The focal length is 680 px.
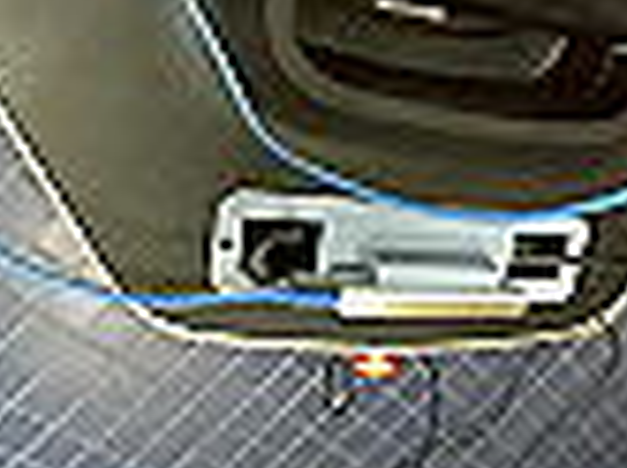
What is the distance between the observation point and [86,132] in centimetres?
29.1

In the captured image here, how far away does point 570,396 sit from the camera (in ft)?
3.238

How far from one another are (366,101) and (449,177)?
2.94 inches

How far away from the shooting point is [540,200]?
373mm

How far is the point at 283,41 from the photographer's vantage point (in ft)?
0.914

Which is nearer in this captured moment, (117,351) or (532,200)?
(532,200)

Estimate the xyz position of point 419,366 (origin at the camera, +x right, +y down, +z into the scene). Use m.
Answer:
(0.137, 0.171, 0.857)

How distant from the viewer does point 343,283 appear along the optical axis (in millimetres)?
331

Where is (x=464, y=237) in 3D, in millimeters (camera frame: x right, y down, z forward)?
(82, 2, 364)

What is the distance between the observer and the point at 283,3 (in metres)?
0.273

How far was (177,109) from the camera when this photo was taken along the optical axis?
0.987 feet

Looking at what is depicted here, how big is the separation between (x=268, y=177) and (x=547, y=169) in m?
0.156

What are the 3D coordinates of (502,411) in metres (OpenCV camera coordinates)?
(0.276, 0.259, 0.953)

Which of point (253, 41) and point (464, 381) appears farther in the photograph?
point (464, 381)

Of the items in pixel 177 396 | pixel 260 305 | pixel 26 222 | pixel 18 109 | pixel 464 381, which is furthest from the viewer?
pixel 464 381

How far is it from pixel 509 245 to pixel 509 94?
0.082 m

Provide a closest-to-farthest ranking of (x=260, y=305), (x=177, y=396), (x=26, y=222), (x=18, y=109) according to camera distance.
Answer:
(x=18, y=109) < (x=260, y=305) < (x=26, y=222) < (x=177, y=396)

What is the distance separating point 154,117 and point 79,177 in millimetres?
41

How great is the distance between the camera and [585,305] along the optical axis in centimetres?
41.0

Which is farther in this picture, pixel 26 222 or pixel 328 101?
pixel 26 222

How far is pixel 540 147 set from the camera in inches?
14.13

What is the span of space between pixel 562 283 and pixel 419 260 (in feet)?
0.364

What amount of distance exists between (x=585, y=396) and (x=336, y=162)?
836mm
